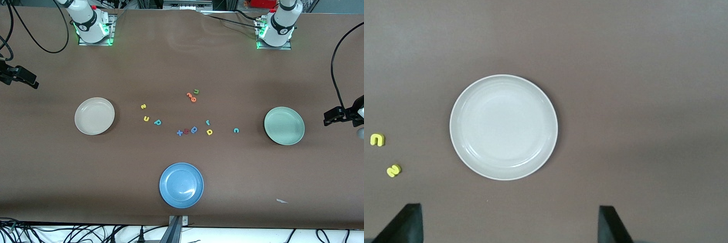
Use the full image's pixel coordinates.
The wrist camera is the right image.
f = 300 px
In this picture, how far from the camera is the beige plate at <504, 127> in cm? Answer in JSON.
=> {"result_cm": 56.8}
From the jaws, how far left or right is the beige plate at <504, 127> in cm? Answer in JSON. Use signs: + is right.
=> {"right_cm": -4.0}
